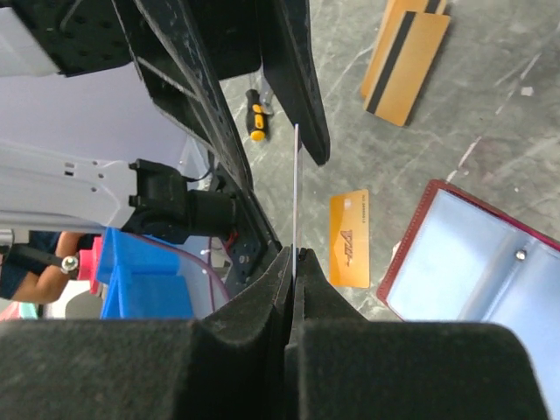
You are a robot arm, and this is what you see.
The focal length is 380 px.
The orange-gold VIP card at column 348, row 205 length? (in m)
around 0.085 meters

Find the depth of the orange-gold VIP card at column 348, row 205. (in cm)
around 35.1 centimeters

